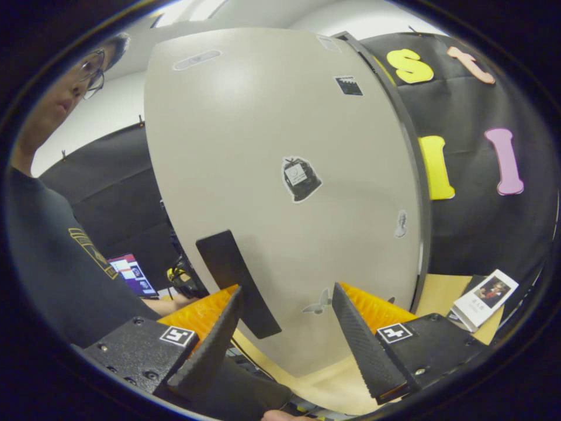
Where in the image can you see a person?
(58,275)

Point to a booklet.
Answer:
[485, 293]

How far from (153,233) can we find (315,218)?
1040 mm

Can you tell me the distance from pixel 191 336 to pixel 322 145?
7.31 inches

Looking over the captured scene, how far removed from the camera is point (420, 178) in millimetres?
242

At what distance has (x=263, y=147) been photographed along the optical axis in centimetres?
14.3

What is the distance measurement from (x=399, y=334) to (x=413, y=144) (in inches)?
11.82

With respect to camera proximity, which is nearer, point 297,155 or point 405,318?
point 405,318

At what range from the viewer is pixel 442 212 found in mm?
533

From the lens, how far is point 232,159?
136 mm

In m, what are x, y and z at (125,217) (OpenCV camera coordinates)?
(-0.839, 0.037, 0.764)

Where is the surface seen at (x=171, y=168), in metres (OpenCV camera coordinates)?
(-0.080, -0.035, 0.119)

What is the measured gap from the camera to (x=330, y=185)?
0.552ft

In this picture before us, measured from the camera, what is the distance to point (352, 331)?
0.265 feet

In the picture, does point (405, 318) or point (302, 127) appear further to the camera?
point (302, 127)

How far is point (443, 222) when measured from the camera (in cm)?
53.5

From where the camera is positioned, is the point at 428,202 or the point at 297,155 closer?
the point at 297,155

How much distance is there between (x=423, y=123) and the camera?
1.609 feet

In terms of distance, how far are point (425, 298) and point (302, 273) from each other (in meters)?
0.650
